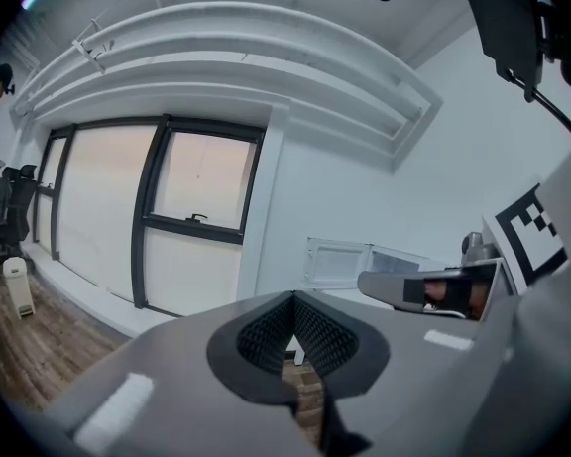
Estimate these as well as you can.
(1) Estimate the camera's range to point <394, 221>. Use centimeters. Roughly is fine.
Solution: 97
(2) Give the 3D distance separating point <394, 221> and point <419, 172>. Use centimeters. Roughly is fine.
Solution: 40
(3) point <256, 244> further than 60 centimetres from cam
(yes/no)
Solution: Yes.
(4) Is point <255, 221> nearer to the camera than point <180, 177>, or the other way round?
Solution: point <255, 221>
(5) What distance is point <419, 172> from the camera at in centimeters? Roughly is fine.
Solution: 76
